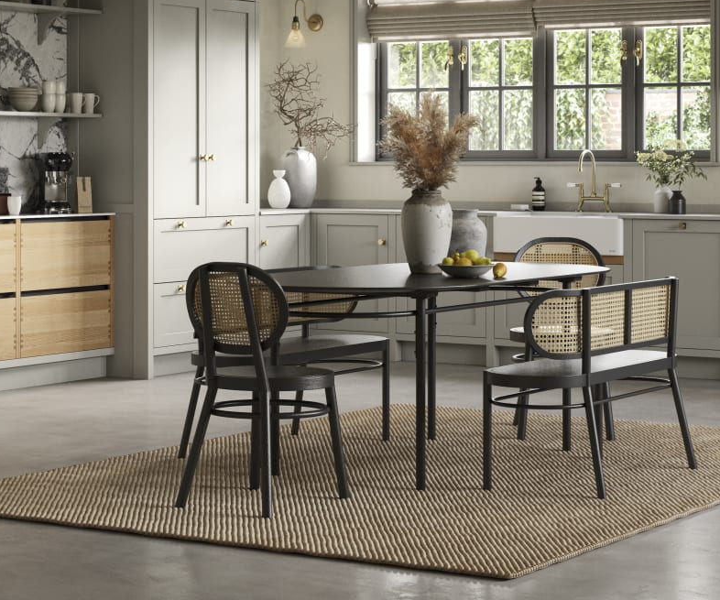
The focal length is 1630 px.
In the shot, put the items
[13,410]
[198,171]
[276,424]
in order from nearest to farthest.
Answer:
[276,424] < [13,410] < [198,171]

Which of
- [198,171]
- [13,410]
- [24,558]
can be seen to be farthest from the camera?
[198,171]

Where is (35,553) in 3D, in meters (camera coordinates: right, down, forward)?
(-0.92, 0.72, 4.63)

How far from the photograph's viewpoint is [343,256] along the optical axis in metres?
9.50

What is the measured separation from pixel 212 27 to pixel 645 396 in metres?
3.03

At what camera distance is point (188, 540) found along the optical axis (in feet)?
15.7

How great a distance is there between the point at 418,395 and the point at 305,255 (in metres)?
3.96

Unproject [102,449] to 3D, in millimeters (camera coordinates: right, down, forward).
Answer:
(-1011, 585, 6395)

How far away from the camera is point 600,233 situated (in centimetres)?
869

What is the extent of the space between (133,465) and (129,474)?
184mm

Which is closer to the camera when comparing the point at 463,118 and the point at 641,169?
the point at 463,118

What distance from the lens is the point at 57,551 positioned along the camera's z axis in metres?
4.66

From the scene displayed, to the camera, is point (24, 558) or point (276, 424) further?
point (276, 424)

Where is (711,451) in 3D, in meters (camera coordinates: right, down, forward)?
(1.33, 0.57, 6.36)

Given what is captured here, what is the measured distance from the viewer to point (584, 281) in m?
6.70

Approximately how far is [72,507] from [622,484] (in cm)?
188

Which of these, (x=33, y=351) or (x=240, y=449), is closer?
(x=240, y=449)

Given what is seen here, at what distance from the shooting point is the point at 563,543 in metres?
4.79

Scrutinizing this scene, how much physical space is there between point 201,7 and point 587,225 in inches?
93.7

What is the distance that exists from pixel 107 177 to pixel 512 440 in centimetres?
300

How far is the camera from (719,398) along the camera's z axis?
8.00 meters

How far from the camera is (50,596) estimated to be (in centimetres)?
417

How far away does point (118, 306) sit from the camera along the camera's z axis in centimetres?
858
